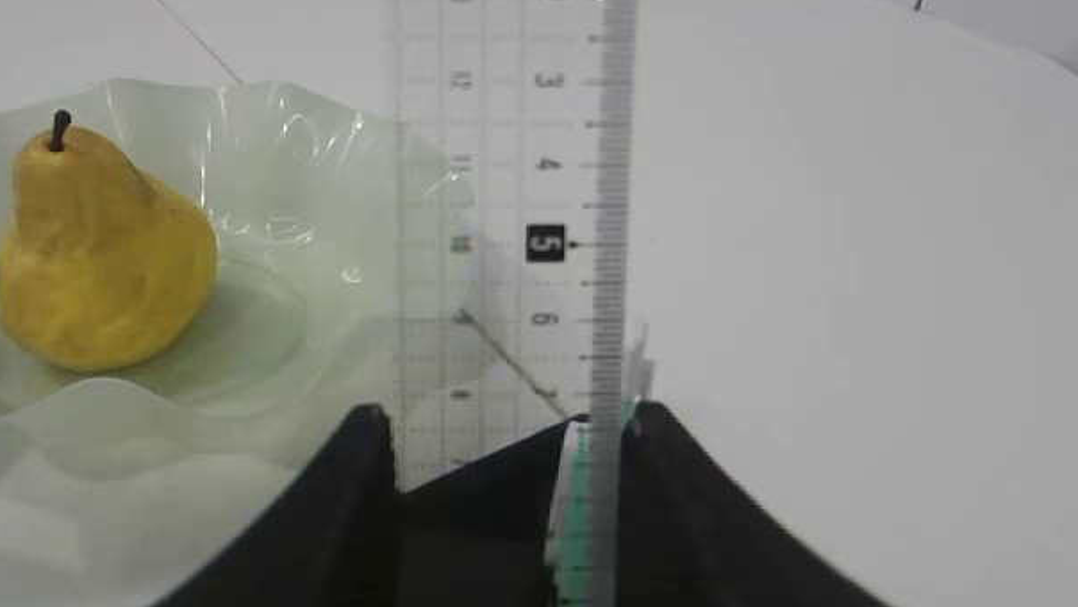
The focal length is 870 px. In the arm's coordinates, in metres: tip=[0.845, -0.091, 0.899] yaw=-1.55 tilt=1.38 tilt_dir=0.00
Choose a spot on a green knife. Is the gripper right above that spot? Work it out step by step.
Green knife: at (564, 566)
Spot straight below the gripper: (498, 446)
Error right in the picture ≈ 0.011 m
Error up in the picture ≈ -0.007 m
Picture right, in the arm's axes = (cos(yaw), sin(yaw)) = (cos(-1.55), sin(-1.55)) = (0.021, -1.000)
Picture up, in the arm's axes = (-sin(yaw), cos(yaw)) = (1.000, 0.021)
Move = error right * picture right + error up * picture up = 0.011 * (0.021, -1.000) + (-0.007) * (1.000, 0.021) = (-0.007, -0.011) m
Target = tip + move = (0.845, -0.091) + (-0.007, -0.011) = (0.838, -0.102) m
Distance to move = sqrt((-0.007)^2 + (-0.011)^2) = 0.013 m
Lined up (within 0.02 m)? 0.013 < 0.02, so yes
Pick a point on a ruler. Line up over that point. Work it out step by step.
Ruler: at (509, 154)
Spot straight below the gripper: (498, 446)
Error right in the picture ≈ -0.004 m
Error up in the picture ≈ 0.017 m
Picture right, in the arm's axes = (cos(yaw), sin(yaw)) = (cos(-1.55), sin(-1.55)) = (0.021, -1.000)
Picture up, in the arm's axes = (-sin(yaw), cos(yaw)) = (1.000, 0.021)
Move = error right * picture right + error up * picture up = -0.004 * (0.021, -1.000) + 0.017 * (1.000, 0.021) = (0.017, 0.004) m
Target = tip + move = (0.845, -0.091) + (0.017, 0.004) = (0.862, -0.087) m
Distance to move = sqrt(0.017^2 + 0.004^2) = 0.017 m
Lined up already (within 0.02 m)? 0.017 < 0.02, so yes
